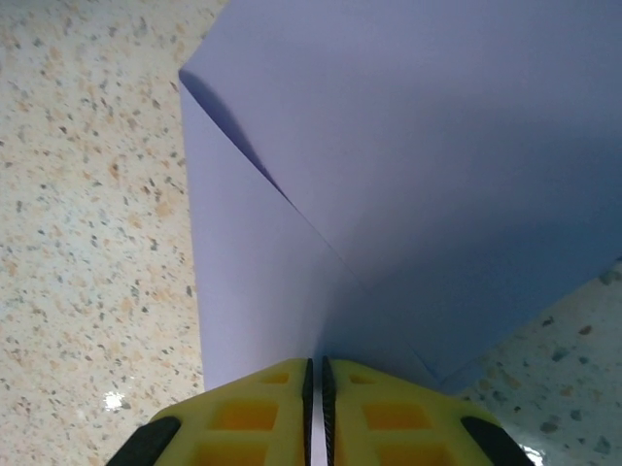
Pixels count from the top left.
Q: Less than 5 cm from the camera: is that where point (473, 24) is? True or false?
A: false
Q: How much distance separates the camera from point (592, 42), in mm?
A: 67 mm
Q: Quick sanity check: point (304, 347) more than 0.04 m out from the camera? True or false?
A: true
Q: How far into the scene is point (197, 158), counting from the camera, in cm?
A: 10.1 cm
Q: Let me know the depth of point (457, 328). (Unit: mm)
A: 83 mm
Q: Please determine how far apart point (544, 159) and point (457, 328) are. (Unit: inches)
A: 1.5 in
